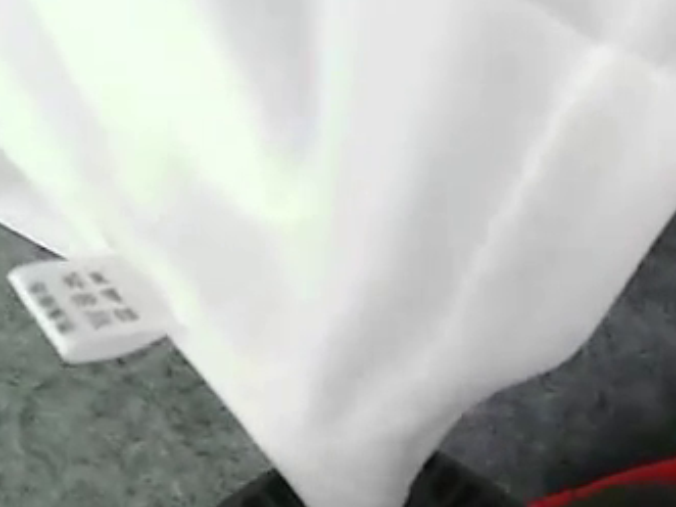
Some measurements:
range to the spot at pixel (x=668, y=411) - 18.9 cm.
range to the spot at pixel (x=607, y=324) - 18.2 cm.
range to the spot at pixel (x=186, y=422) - 21.2 cm.
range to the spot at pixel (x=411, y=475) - 12.7 cm.
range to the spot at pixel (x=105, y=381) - 21.0 cm.
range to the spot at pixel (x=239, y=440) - 21.2 cm.
